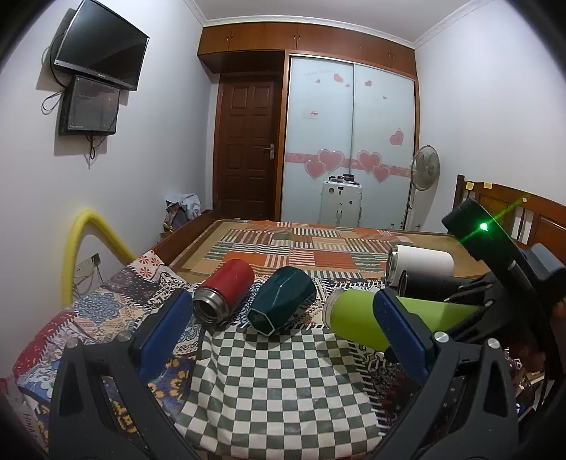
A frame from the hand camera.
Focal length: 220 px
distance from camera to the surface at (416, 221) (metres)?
Depth: 2.099 m.
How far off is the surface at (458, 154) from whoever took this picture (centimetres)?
About 134.7 cm from the camera.
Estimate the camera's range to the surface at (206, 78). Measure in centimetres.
The depth is 218.6 cm.
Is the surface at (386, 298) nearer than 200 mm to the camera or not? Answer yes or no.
yes
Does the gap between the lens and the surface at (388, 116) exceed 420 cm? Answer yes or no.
no
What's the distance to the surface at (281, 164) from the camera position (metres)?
Somewhere near 2.132 m.
